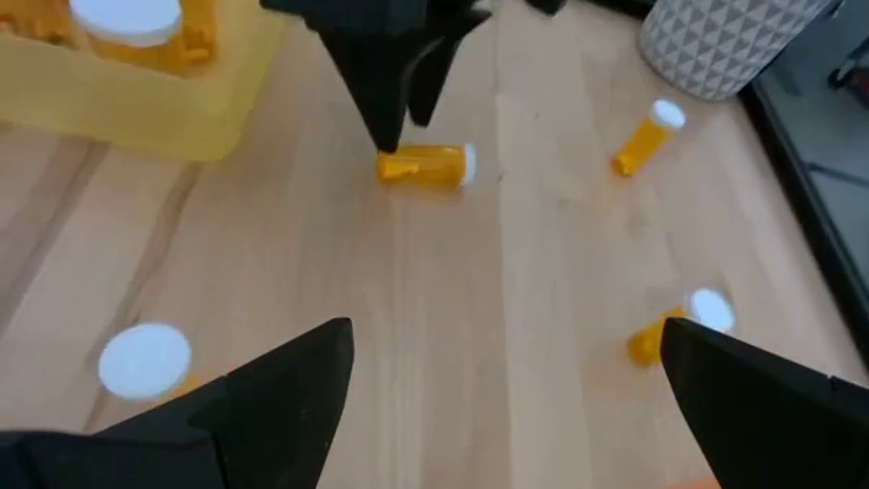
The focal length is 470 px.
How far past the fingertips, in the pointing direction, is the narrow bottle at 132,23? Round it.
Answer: 6 in
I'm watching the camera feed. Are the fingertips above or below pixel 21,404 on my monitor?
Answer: above
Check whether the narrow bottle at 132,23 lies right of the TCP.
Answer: no
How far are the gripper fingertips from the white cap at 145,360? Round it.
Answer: 5 in
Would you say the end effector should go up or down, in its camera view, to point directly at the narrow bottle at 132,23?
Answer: up
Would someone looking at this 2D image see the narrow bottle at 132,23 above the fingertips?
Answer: yes
